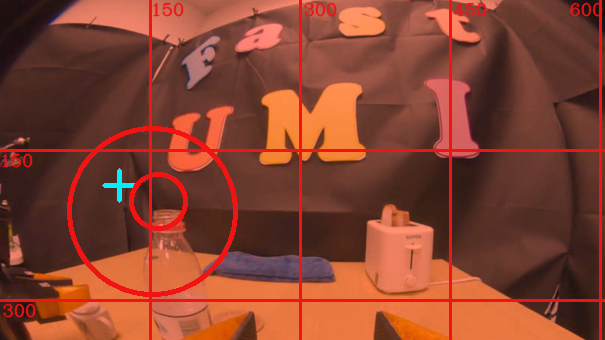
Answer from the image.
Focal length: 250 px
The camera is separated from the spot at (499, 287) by 44.9 cm.
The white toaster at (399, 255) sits 40.7 cm from the camera.
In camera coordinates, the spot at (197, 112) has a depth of 97.1 cm.
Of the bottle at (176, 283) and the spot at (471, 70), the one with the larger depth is the spot at (471, 70).
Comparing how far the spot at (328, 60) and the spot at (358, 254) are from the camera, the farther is the spot at (328, 60).
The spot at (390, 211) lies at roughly 51.3 cm from the camera.
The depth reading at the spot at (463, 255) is 54.4 cm.
